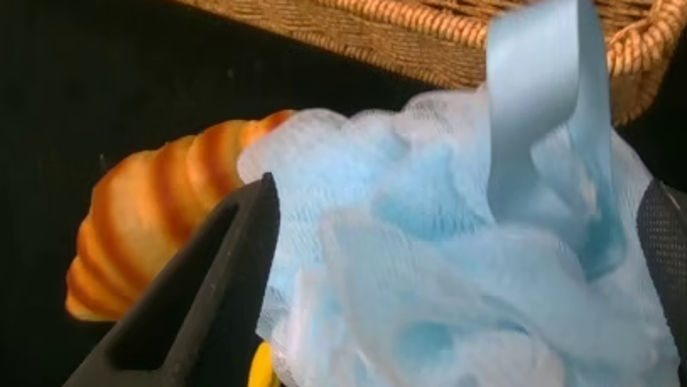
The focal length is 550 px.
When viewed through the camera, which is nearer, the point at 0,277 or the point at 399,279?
the point at 399,279

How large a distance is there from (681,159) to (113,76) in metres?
0.300

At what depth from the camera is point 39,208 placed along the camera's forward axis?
1.113 feet

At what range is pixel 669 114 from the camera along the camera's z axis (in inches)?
8.30

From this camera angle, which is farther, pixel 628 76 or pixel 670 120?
pixel 670 120

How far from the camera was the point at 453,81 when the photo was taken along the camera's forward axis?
0.241 m

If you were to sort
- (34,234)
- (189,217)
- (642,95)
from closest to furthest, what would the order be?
(642,95) < (189,217) < (34,234)

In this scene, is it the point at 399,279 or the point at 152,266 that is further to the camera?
the point at 152,266

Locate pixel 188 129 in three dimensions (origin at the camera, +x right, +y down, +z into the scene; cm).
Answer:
(-8.1, -3.4, 30.8)

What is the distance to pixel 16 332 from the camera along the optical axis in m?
0.327

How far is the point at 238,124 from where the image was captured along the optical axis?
0.267 m

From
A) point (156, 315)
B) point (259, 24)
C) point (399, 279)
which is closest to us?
point (156, 315)

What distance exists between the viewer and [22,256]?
33.7 centimetres

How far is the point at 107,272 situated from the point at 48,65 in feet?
0.542

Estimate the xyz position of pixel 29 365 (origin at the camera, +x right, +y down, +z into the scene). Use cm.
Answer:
(-17.1, 9.5, 31.9)

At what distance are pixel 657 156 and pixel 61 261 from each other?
12.20 inches

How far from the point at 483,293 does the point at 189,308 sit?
63mm

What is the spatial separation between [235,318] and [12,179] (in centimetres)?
30.8

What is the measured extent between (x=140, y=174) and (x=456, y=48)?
0.151m

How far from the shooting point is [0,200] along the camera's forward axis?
0.352 metres

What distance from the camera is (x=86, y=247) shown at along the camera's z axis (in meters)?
0.266

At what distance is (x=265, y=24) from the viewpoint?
0.958 ft

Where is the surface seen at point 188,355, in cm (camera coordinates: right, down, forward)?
(-2.2, 2.4, 8.2)
